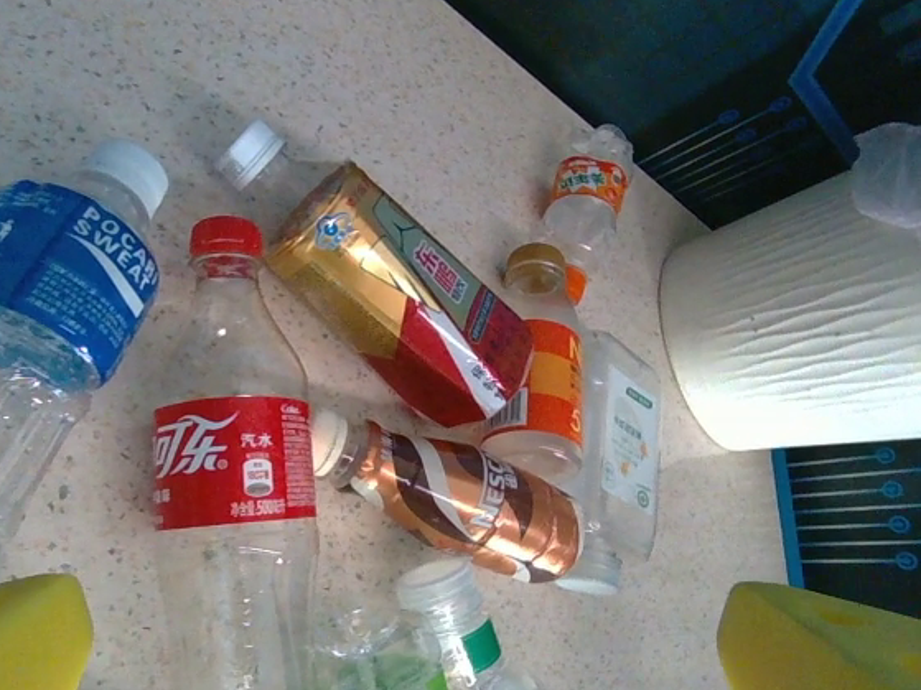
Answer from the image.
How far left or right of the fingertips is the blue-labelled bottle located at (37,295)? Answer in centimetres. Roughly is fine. left: 11 centimetres
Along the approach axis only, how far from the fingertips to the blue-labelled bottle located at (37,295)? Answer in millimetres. 112 millimetres
